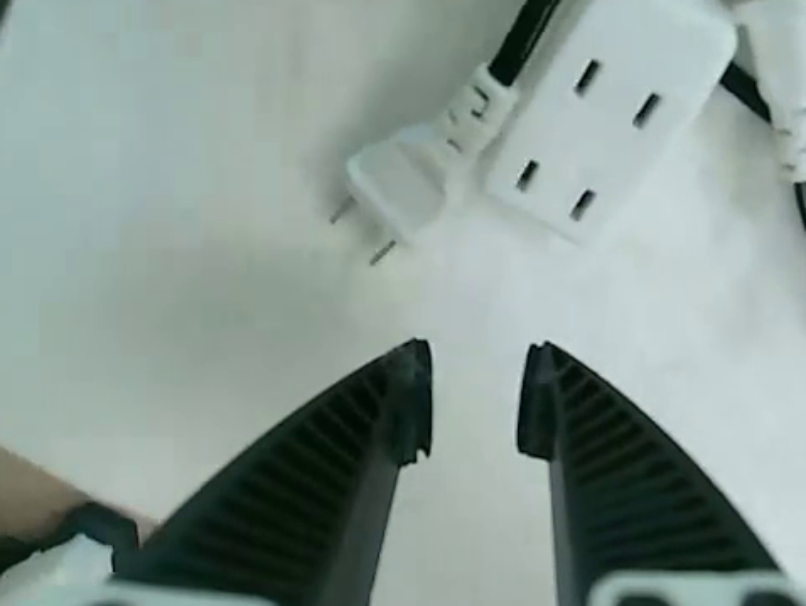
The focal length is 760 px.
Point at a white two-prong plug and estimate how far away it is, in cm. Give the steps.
Location: (405, 181)
Opposite edges: (400, 130), (461, 196)
Apparent size = √((461 - 400)² + (196 - 130)²) = 90 px
Actual size ≈ 1.9 cm
Depth = focal length × actual size / apparent size = 760 × 1.9 / 90 = 16.0 cm
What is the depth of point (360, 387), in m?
0.118
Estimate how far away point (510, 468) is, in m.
0.189
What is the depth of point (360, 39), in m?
0.154
